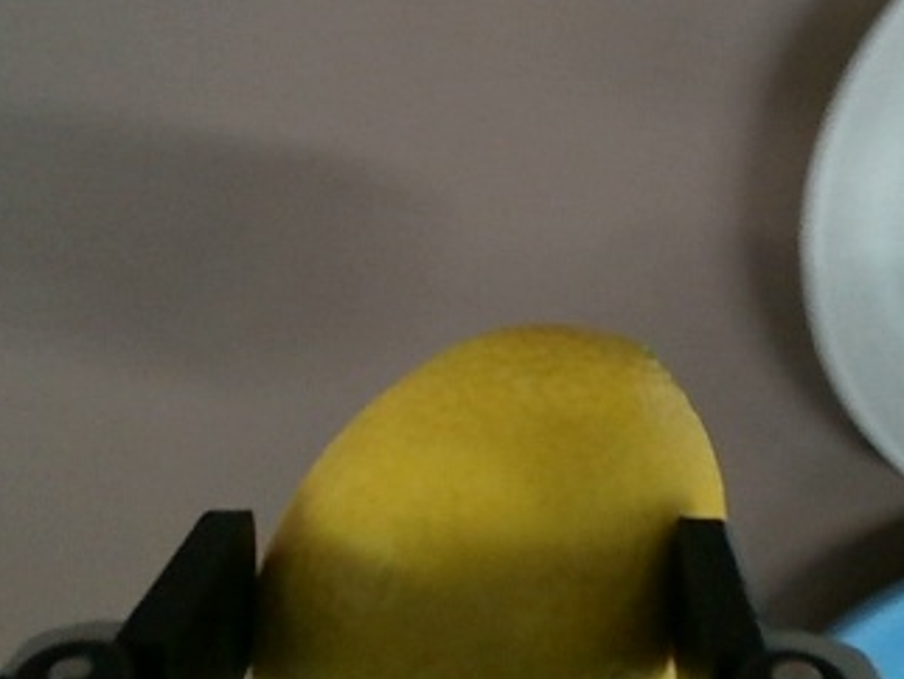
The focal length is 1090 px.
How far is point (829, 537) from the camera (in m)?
0.344
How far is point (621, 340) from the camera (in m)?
0.170
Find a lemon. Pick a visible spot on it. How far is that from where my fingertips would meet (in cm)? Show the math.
Where the fingertips would meet: pixel (462, 597), depth ≈ 16.4 cm
Lemon: pixel (461, 649), depth ≈ 13.3 cm
Forward = object depth − fingertip depth = 13.3 − 16.4 = -3.1 cm
Right of the fingertips ≈ 0.2 cm
Down from the fingertips ≈ -0.5 cm
Total distance = √(forward² + right² + down²) = √((-3.1)² + 0.2² + (-0.5)²) = 3.1 cm
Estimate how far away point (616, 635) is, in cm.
14.0
